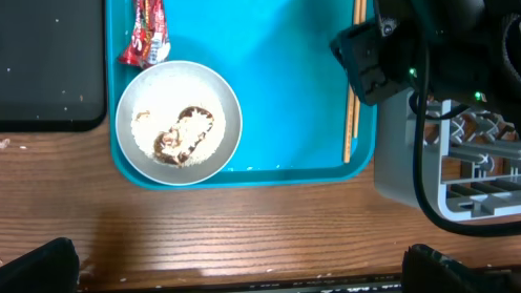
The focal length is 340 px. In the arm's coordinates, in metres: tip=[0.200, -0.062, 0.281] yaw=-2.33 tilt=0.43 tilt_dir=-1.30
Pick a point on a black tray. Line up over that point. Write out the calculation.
Black tray: at (4, 36)
Going straight down, the gripper lands at: (181, 146)
Offset right in the image: about -0.167 m
Offset up in the image: about 0.106 m
Image right, in the arm's axes = (cos(yaw), sin(yaw)) = (cos(-2.33), sin(-2.33)) = (-0.688, -0.725)
Image up, in the arm's axes = (-sin(yaw), cos(yaw)) = (0.725, -0.688)
Move = offset right * image right + offset up * image up = -0.167 * (-0.688, -0.725) + 0.106 * (0.725, -0.688) = (0.192, 0.048) m
Goal = tip + move = (0.200, -0.062) + (0.192, 0.048) = (0.392, -0.014) m
Distance to move = sqrt(0.192^2 + 0.048^2) = 0.198 m
Lined up to begin with (within 0.02 m)? 0.198 >= 0.02, so no
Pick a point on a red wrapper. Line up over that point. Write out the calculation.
Red wrapper: at (145, 4)
Going straight down, the gripper lands at: (181, 146)
Offset right in the image: about -0.033 m
Offset up in the image: about 0.135 m
Image right, in the arm's axes = (cos(yaw), sin(yaw)) = (cos(-2.33), sin(-2.33)) = (-0.688, -0.725)
Image up, in the arm's axes = (-sin(yaw), cos(yaw)) = (0.725, -0.688)
Move = offset right * image right + offset up * image up = -0.033 * (-0.688, -0.725) + 0.135 * (0.725, -0.688) = (0.121, -0.069) m
Goal = tip + move = (0.200, -0.062) + (0.121, -0.069) = (0.321, -0.131) m
Distance to move = sqrt(0.121^2 + (-0.069)^2) = 0.139 m
Lined up to begin with (within 0.02 m)? 0.139 >= 0.02, so no
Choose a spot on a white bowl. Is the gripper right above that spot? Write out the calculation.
White bowl: at (179, 122)
Going straight down, the gripper lands at: (181, 146)
Offset right in the image: about -0.001 m
Offset up in the image: about 0.025 m
Image right, in the arm's axes = (cos(yaw), sin(yaw)) = (cos(-2.33), sin(-2.33)) = (-0.688, -0.725)
Image up, in the arm's axes = (-sin(yaw), cos(yaw)) = (0.725, -0.688)
Move = offset right * image right + offset up * image up = -0.001 * (-0.688, -0.725) + 0.025 * (0.725, -0.688) = (0.019, -0.016) m
Goal = tip + move = (0.200, -0.062) + (0.019, -0.016) = (0.219, -0.078) m
Distance to move = sqrt(0.019^2 + (-0.016)^2) = 0.025 m
Lined up (within 0.02 m)? 0.025 >= 0.02, so no
